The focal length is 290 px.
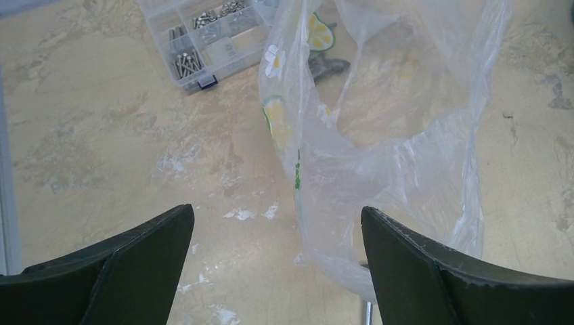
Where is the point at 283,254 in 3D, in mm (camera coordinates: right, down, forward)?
(-10, 111, 358)

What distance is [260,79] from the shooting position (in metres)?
0.268

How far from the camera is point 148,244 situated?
3.90 inches

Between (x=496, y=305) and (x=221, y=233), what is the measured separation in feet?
1.134

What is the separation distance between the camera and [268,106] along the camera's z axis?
265 millimetres

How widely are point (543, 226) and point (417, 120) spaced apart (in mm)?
200

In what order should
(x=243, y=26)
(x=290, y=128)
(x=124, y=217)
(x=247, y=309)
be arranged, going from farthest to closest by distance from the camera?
(x=243, y=26) → (x=124, y=217) → (x=247, y=309) → (x=290, y=128)

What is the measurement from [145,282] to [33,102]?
488 mm

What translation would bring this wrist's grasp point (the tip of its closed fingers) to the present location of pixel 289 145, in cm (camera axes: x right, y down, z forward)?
(0.6, -4.1, 10.1)

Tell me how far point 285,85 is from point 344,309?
0.857ft

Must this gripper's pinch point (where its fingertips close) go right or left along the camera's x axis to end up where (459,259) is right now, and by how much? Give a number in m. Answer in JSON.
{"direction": "right", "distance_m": 0.057}

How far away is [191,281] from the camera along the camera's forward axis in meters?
0.353

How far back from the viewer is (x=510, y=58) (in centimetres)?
41.8

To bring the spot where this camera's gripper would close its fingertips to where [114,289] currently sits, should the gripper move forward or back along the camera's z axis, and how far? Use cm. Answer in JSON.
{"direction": "back", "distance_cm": 6.8}

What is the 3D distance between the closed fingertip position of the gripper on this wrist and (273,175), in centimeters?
23.8

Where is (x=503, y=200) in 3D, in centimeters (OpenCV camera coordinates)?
(27.0, 4.4, 36.6)

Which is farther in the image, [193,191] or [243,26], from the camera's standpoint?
[243,26]

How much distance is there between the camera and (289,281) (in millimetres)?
350

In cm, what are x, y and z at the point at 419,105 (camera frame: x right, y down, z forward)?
(17.8, -8.3, 40.2)

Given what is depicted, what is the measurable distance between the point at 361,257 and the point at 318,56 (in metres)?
0.285

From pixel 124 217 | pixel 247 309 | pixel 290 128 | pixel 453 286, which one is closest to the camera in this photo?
pixel 453 286

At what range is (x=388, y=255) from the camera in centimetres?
10.6

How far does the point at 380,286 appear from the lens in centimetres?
11.4

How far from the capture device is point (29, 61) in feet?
1.465

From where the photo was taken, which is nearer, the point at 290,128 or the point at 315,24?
the point at 290,128

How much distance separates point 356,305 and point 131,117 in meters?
0.392

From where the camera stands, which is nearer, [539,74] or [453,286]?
[453,286]
